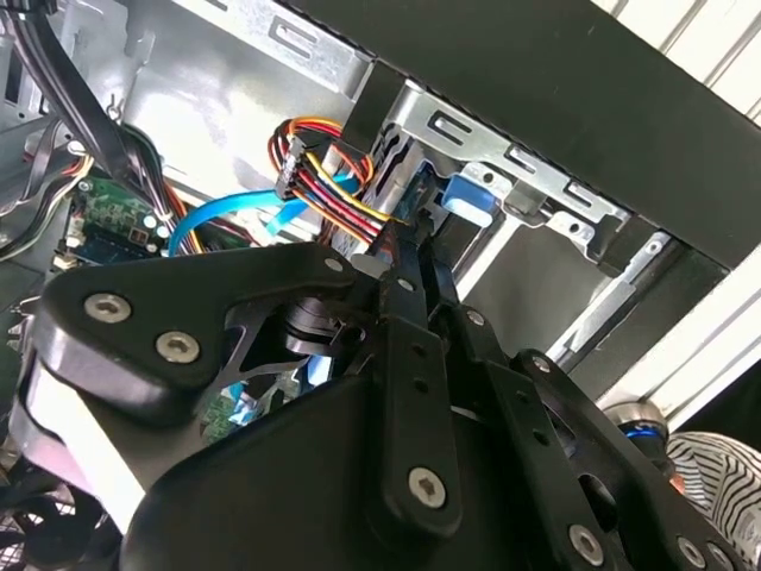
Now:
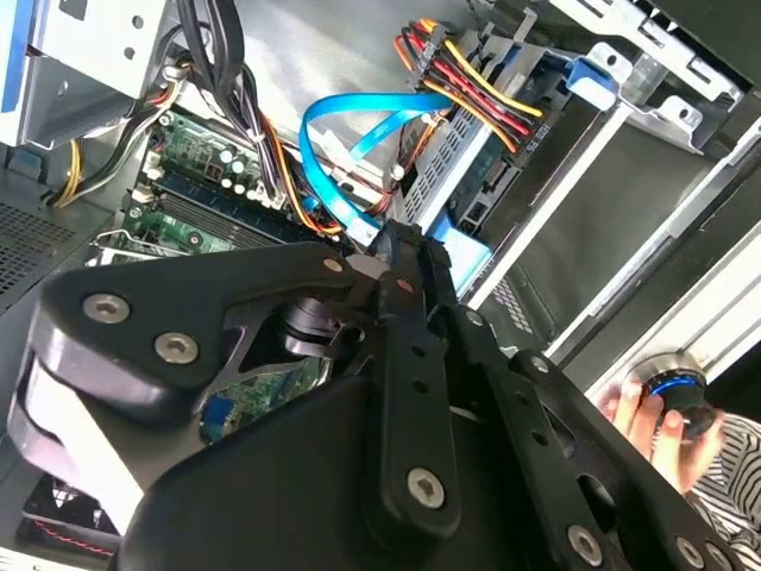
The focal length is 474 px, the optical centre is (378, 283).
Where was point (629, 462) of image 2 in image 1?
on the gripper
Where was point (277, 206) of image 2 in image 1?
hidden
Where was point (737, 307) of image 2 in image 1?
[699, 357]
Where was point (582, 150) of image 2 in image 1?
[471, 261]
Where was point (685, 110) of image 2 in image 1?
[575, 224]
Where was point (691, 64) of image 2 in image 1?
[568, 188]
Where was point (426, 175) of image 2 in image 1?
hidden
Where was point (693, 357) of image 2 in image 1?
[656, 405]
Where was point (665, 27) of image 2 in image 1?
[533, 155]
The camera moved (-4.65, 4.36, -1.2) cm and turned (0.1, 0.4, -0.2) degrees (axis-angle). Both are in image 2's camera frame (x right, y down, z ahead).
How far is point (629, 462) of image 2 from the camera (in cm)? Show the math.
Match in image 1: it moves with the camera, so can't triangulate
Depth ≈ 9.6 cm
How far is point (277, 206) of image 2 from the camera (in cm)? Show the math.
Match in image 1: hidden, so can't triangulate
Depth ≈ 30.7 cm
